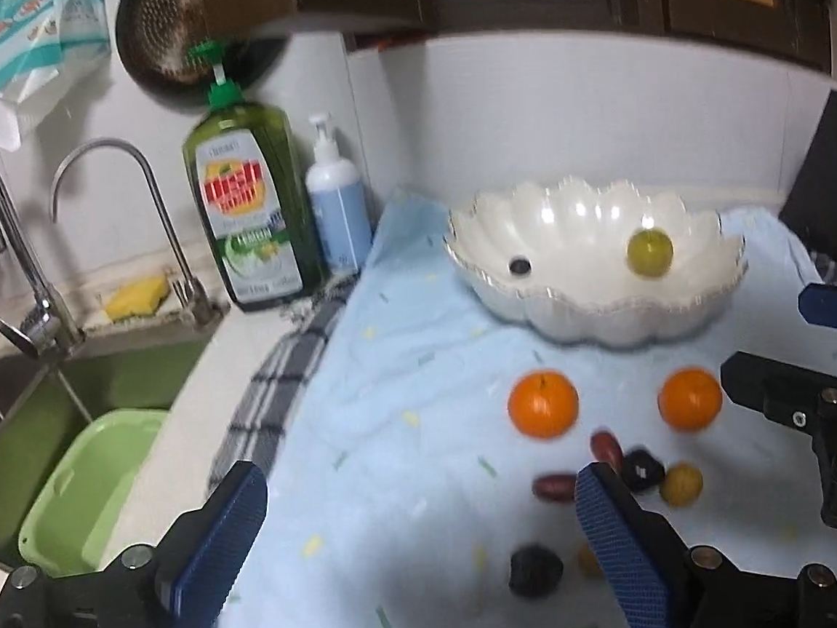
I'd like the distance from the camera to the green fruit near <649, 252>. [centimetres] Around 38.0 cm.
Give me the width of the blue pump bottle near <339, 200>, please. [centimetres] Around 6.0 cm.
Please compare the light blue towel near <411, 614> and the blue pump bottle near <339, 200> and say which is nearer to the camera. The light blue towel.
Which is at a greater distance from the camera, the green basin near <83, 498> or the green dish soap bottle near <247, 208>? The green basin.
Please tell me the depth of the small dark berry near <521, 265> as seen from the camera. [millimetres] Around 433 mm.
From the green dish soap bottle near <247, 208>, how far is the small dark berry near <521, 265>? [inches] Around 10.9 in.
